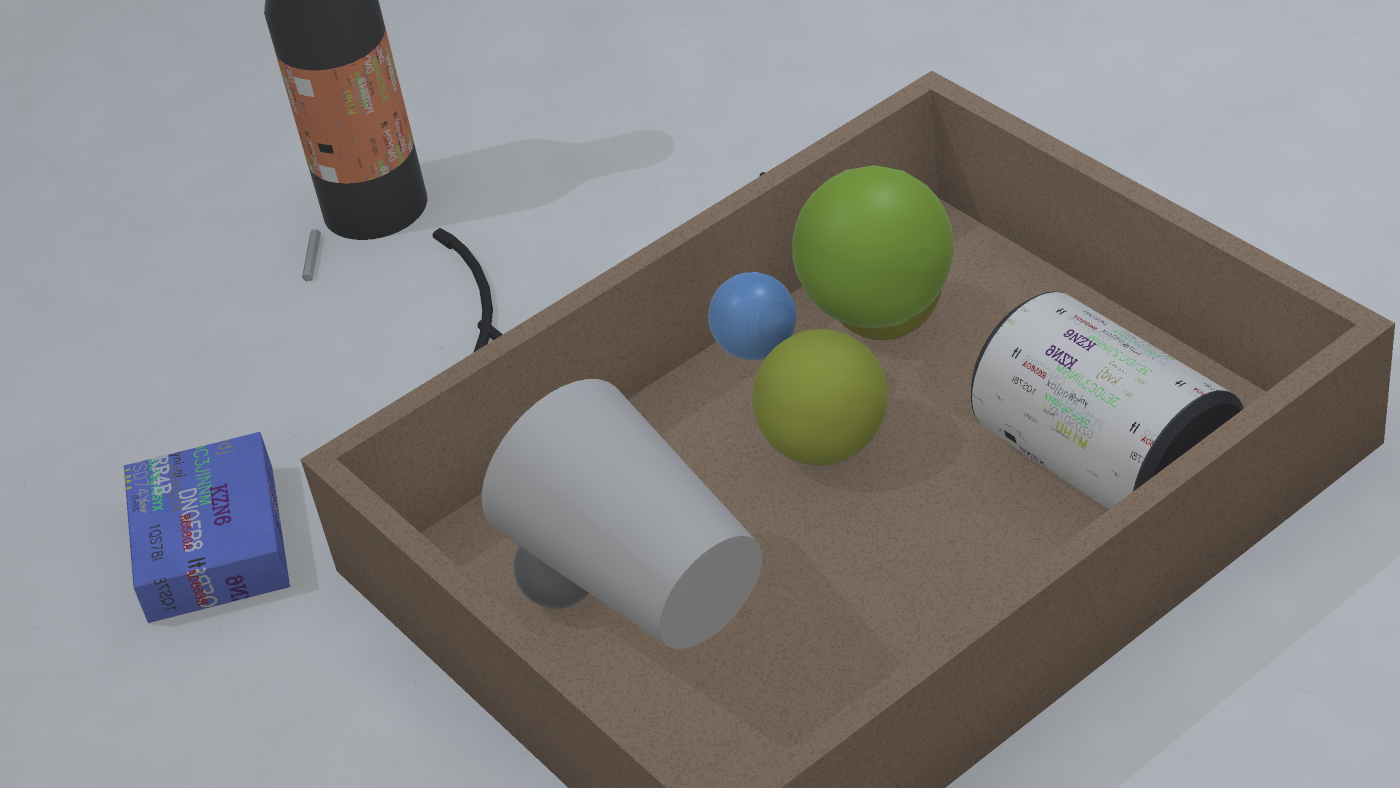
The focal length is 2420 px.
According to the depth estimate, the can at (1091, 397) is one hundred eight centimetres from the camera.
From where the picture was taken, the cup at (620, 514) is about one hundred one centimetres away.
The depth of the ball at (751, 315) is one hundred fifteen centimetres.
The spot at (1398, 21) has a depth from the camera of one hundred thirty-eight centimetres.
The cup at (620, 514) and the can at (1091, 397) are twenty-two centimetres apart.
